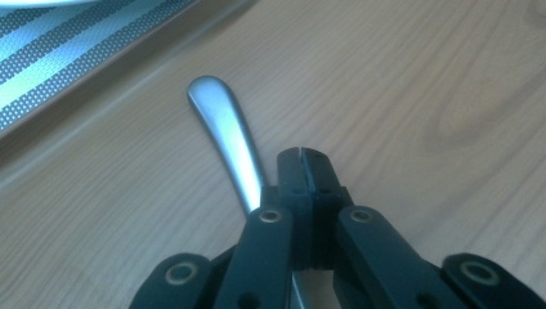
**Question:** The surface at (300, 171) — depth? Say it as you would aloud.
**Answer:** Nine centimetres.

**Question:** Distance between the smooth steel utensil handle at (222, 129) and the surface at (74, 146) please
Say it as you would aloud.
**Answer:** Six centimetres.

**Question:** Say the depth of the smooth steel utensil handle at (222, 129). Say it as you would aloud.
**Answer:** Twelve centimetres.

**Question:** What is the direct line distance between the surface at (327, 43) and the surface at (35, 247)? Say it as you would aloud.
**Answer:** Fifteen centimetres.

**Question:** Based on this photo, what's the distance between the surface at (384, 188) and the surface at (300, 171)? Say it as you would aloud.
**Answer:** Five centimetres.

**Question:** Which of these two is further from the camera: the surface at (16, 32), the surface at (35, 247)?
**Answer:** The surface at (16, 32).

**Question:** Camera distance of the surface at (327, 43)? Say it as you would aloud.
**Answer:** Fourteen centimetres.

